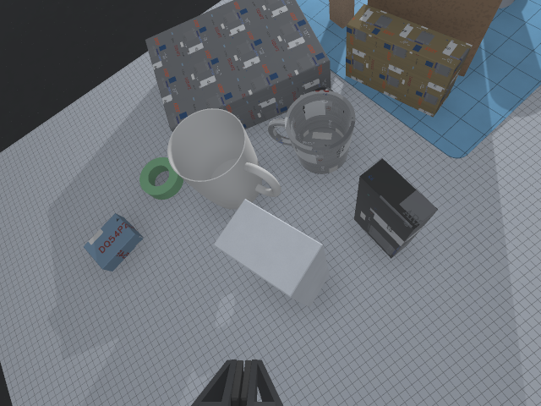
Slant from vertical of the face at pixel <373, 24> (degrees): 90
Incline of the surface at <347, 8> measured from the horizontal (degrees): 90
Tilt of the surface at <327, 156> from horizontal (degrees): 85
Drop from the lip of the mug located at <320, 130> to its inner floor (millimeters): 69
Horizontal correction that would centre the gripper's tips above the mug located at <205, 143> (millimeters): 221
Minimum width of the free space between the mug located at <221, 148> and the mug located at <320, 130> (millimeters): 30
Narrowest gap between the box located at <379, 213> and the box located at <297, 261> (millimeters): 68
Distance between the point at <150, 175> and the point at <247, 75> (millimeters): 195
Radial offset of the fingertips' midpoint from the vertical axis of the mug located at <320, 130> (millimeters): 238
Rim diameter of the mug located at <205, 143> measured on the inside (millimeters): 87
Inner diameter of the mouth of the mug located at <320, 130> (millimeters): 72
